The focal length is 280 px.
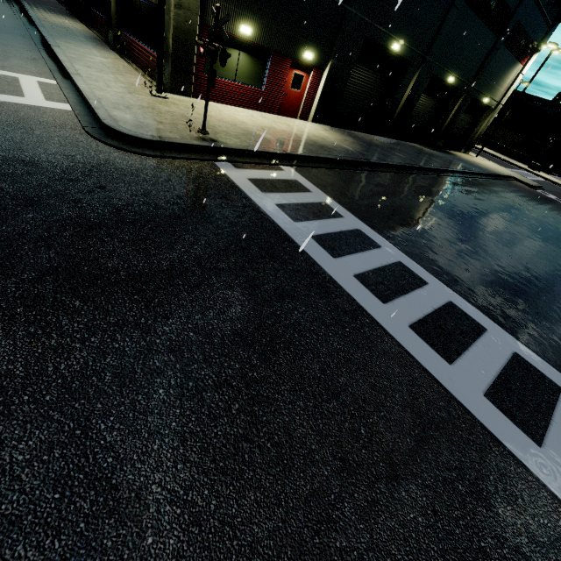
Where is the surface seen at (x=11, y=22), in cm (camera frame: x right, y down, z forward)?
(-1282, -1232, 1338)

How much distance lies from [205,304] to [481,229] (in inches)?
460

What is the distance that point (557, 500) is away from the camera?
3.29m

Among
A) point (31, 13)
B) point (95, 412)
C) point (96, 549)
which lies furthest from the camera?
point (31, 13)

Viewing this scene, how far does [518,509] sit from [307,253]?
4.56m

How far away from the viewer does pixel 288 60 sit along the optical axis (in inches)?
520

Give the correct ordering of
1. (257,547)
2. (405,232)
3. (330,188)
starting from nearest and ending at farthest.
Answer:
(257,547) < (405,232) < (330,188)

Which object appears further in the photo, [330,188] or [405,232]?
[330,188]

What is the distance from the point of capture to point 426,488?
2.95 m

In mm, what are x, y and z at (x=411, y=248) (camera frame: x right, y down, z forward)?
(3528, -861, 7551)

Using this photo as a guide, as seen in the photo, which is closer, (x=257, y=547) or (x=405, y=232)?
(x=257, y=547)

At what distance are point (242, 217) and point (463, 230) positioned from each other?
8494 millimetres

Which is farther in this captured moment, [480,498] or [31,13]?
[31,13]

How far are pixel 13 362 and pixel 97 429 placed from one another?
1086 mm

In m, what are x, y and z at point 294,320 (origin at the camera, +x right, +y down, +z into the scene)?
(0.20, 0.60, 4.21)

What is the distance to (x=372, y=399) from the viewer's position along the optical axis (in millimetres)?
3578

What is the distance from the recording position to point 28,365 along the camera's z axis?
8.82 feet

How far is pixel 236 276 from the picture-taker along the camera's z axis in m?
4.56

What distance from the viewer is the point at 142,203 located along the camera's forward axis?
5.30 m

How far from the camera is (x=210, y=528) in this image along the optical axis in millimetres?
2221

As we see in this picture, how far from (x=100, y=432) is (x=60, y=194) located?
4235 millimetres

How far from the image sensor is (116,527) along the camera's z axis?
2.07 m

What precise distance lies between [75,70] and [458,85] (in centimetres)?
2576
